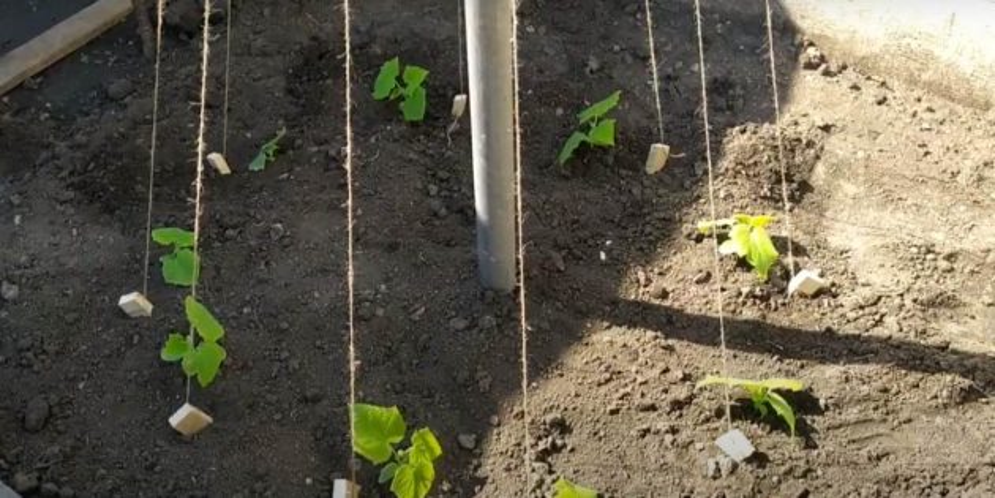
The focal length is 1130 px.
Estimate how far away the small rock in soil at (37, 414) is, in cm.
237.3
